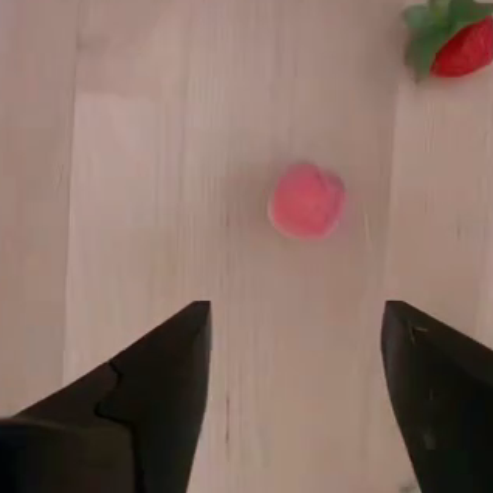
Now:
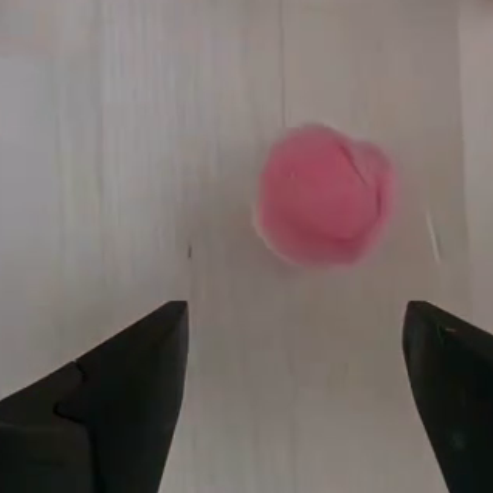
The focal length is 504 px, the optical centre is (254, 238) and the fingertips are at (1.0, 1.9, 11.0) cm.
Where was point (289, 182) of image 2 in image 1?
[289, 193]
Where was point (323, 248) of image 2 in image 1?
[304, 229]
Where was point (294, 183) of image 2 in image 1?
[292, 194]
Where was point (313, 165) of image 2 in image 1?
[303, 185]
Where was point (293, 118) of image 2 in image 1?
[293, 151]
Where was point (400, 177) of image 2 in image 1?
[350, 193]
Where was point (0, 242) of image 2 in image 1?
[119, 211]
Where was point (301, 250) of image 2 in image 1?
[292, 229]
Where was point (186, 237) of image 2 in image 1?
[227, 216]
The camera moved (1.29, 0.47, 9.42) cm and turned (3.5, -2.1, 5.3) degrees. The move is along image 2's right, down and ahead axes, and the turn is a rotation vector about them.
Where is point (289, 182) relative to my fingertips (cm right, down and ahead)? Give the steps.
Same point in image 1: (289, 193)
Lens distortion: small
Without the rotation = (289, 193) rotated by (-3.5, 2.1, -5.3) degrees = (305, 220)
Parallax in y = 220 - 182 = 38 px
Pixels from centre = 220 - 238 = -18 px
Depth = (focal length · move down - pixels from centre · move ahead) / parallax = (504 · 0.47 - (-18) · 9.42) / 38 = (236.88 - (-169.56)) / 38 = 406.44 / 38 = 10.7 cm
Right of the camera = (x - centre x) · depth / focal length = (289 - 254) · 10.7 / 504 = 0.7 cm
Down from the camera = (y - centre y) · depth / focal length = (182 - 238) · 10.7 / 504 = -1.2 cm
Offset = (right, down, depth) - fingertips = (0.7, -1.2, 10.7) - (1.0, 1.9, 11.0) = (-0.3, -3.1, -0.3) cm
Is that point where the fingertips would close? no
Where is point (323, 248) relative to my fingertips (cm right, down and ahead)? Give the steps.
Same point in image 1: (304, 229)
Lens distortion: small
Without the rotation = (304, 229) rotated by (-3.5, 2.1, -5.3) degrees = (323, 254)
Parallax in y = 254 - 248 = 6 px, too small to triangulate
Depth by eye ≈ 11.1 cm
Right of the camera = (x - centre x) · depth / focal length = (323 - 254) · 11.1 / 504 = 1.5 cm
Down from the camera = (y - centre y) · depth / focal length = (248 - 238) · 11.1 / 504 = 0.2 cm
Offset = (right, down, depth) - fingertips = (1.5, 0.2, 11.1) - (1.0, 1.9, 11.0) = (0.5, -1.7, 0.1) cm
Is that point where the fingertips would close? maybe
